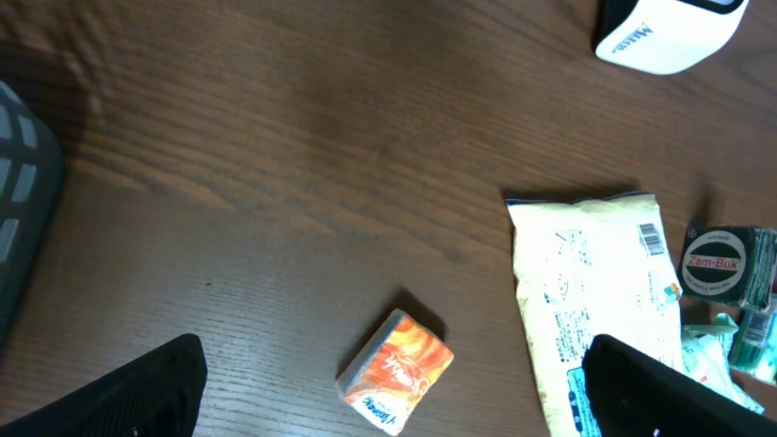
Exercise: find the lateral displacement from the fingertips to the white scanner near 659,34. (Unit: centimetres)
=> Just about 20.7 centimetres right.
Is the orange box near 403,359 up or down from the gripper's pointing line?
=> Go down.
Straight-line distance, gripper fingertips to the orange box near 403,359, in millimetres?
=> Approximately 192 millimetres.
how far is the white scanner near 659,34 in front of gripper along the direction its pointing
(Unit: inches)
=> Around 10.3 inches forward.
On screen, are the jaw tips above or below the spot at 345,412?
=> In the picture, the jaw tips are above the spot at 345,412.
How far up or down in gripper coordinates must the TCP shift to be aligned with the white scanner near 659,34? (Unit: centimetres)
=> It's 6.8 centimetres up.
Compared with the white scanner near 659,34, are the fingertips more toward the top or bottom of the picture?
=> The fingertips are closer to the bottom edge than the white scanner near 659,34.
